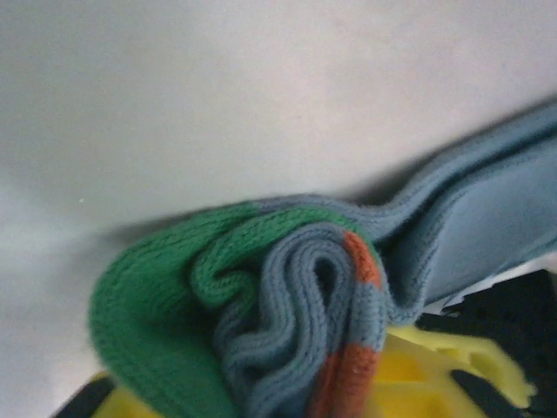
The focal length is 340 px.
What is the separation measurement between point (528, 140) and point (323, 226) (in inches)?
2.54

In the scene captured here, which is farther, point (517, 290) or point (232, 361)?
point (517, 290)

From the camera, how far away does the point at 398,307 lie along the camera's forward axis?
99 mm

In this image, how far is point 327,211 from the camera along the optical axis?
0.255ft

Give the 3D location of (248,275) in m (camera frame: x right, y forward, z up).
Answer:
(-0.007, 0.075, -0.015)

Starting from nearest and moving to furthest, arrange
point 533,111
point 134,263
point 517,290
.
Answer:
point 134,263, point 533,111, point 517,290

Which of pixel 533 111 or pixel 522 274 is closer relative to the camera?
pixel 533 111

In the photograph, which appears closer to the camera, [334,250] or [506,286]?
[334,250]

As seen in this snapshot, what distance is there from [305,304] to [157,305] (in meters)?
0.032

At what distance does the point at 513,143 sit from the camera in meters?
0.091

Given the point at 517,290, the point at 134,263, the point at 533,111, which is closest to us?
the point at 134,263

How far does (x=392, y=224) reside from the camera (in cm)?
8.9

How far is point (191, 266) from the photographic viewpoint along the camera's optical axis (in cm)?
7.4

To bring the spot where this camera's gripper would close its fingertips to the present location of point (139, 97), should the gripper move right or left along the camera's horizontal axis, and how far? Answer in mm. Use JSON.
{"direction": "left", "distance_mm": 23}

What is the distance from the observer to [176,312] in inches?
3.04

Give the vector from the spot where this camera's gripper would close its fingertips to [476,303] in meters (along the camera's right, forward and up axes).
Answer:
(0.088, 0.060, -0.008)

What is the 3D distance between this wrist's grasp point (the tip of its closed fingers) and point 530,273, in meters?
0.123

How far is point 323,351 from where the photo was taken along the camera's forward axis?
0.220ft

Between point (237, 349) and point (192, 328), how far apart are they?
1.5 centimetres

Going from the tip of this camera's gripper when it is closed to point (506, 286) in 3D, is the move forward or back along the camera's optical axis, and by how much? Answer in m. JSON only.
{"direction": "forward", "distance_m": 0.058}

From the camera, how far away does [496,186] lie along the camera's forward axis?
0.096 meters

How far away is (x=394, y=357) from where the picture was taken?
0.073 meters

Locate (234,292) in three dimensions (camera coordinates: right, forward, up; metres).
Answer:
(-0.010, 0.075, -0.018)

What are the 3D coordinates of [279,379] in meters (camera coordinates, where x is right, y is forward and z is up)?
(0.000, 0.065, -0.033)

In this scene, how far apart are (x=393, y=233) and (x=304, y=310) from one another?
3.9 centimetres
